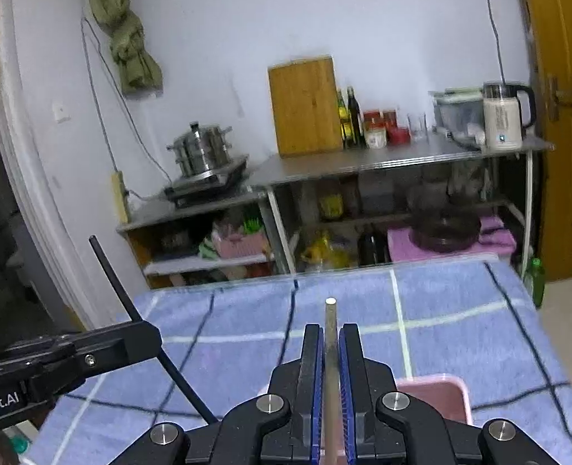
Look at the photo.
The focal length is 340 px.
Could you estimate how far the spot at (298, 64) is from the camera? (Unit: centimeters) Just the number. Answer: 143.9
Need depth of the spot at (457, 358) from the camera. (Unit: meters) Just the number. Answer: 0.359
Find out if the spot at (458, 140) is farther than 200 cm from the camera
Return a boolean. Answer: false
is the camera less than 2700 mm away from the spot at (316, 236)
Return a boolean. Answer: true
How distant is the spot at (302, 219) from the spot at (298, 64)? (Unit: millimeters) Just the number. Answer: 731
